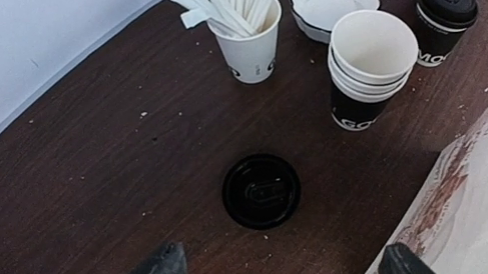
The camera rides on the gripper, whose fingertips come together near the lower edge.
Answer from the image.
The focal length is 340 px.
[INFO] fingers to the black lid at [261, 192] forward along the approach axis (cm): 22.9
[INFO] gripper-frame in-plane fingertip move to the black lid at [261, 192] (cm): left 2.5, down 17.7
